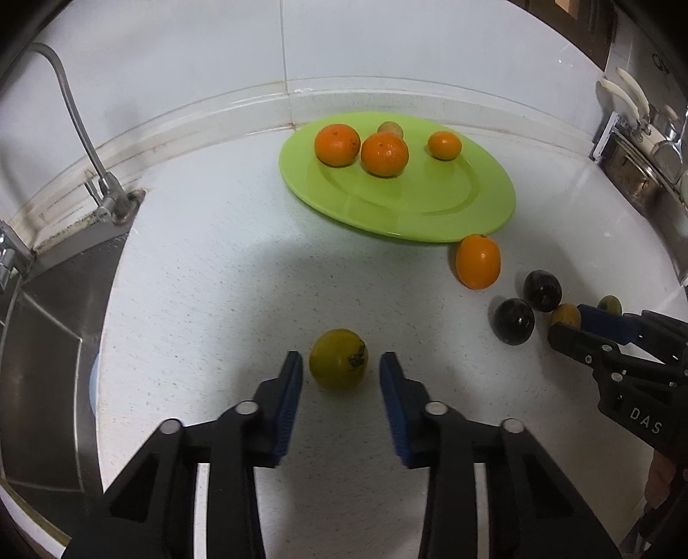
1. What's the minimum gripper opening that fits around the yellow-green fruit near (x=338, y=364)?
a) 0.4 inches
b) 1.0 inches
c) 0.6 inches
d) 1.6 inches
b) 1.0 inches
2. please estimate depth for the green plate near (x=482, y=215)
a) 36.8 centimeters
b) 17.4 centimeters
b) 17.4 centimeters
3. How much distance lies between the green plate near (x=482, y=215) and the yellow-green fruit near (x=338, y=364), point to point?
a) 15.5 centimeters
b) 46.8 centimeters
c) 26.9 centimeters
a) 15.5 centimeters
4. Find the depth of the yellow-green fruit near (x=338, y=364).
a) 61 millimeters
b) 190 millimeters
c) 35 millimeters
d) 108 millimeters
d) 108 millimeters
